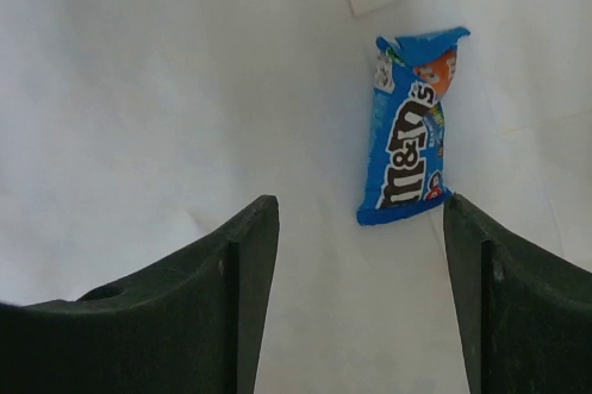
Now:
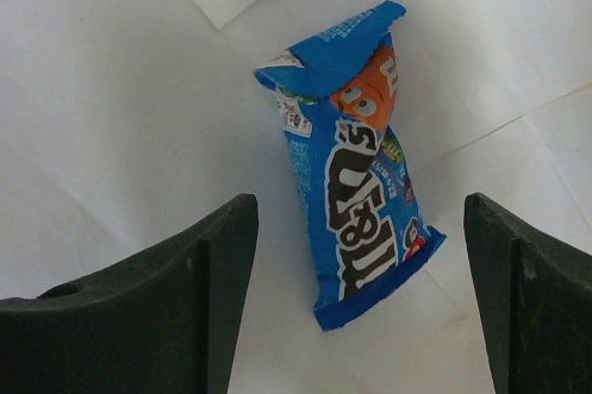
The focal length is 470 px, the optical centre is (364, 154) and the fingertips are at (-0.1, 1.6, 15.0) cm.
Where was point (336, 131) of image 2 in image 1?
[410, 90]
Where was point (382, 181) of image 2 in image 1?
[428, 132]
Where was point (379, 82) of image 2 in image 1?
[444, 68]
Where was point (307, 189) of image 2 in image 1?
[379, 126]
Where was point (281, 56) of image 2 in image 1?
[390, 38]
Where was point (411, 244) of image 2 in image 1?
[432, 188]
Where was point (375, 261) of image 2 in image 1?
[408, 185]
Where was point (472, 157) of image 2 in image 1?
[488, 146]
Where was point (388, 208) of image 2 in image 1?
[426, 153]
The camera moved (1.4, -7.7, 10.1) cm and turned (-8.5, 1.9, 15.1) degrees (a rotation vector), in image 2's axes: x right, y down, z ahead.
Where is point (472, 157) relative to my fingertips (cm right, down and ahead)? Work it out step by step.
Match in image 1: (488, 146)
Lens distortion: small
With the camera's turn undone = (488, 146) rotated by (8.5, -1.9, -15.1) degrees = (458, 46)
Parallax in y = 46 - 157 = -111 px
Pixels from centre = 46 - 154 = -108 px
Depth = (focal length * move down - pixels from centre * move ahead) / parallax = (470 * (-7.7) - (-108) * 10.1) / (-111) = (-3619 - (-1090.8)) / (-111) = -2528.2 / (-111) = 22.8 cm
Right of the camera = (x - centre x) * depth / focal length = (472 - 364) * 22.8 / 470 = 5.2 cm
Down from the camera = (y - centre y) * depth / focal length = (157 - 154) * 22.8 / 470 = 0.1 cm
From the fingertips = (right, down, depth) - fingertips = (5.2, 0.1, 22.8) - (-0.1, 1.6, 15.0) = (5.3, -1.5, 7.8) cm
Between the fingers? no
